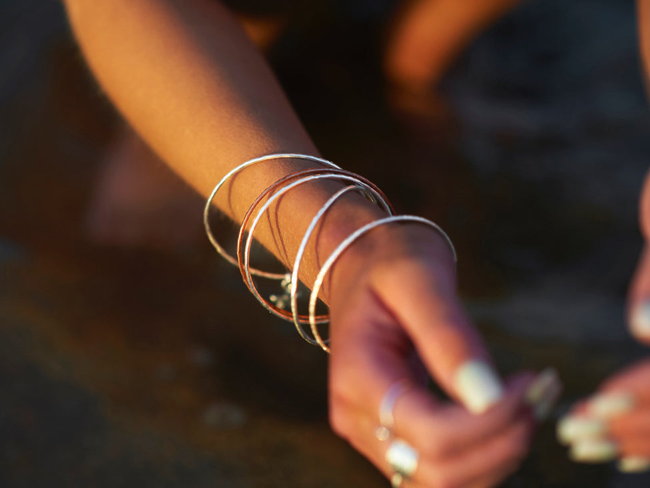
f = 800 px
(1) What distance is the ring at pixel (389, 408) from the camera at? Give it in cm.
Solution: Maybe 27.8 centimetres.
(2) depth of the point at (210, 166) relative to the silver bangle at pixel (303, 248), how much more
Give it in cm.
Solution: Roughly 8.1 centimetres farther from the camera.
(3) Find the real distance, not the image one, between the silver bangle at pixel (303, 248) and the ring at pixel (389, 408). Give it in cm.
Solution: Somewhere around 8.1 centimetres.
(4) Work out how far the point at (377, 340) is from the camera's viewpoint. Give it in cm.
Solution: Close to 29.0 centimetres.
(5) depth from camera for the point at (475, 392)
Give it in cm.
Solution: Somewhere near 26.9 centimetres.
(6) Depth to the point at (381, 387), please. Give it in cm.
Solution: Roughly 28.0 centimetres from the viewpoint.
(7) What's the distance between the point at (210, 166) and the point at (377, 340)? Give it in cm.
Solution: Somewhere around 16.0 centimetres.
